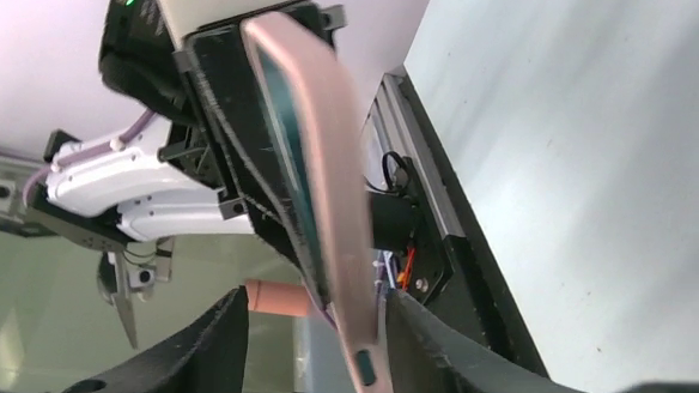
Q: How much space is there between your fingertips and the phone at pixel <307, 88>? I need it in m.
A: 0.065 meters.
